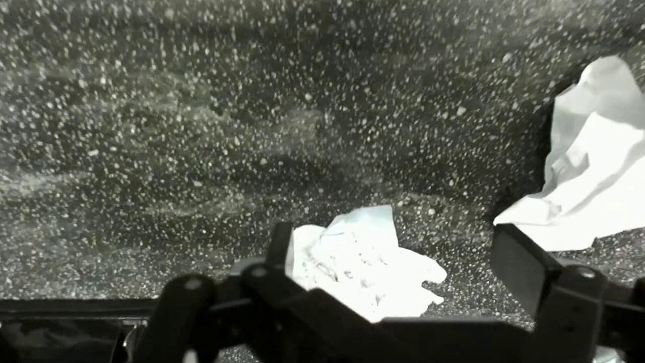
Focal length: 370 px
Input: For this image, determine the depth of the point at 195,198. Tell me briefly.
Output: It's 25.0 centimeters away.
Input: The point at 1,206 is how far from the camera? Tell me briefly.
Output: It's roughly 24.7 centimeters from the lens.
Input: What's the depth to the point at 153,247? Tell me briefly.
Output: Depth: 27.0 centimeters.
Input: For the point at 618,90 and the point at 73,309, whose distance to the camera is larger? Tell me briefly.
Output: The point at 73,309 lies farther out.
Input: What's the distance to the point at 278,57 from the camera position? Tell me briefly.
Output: 20.5 centimeters from the camera.
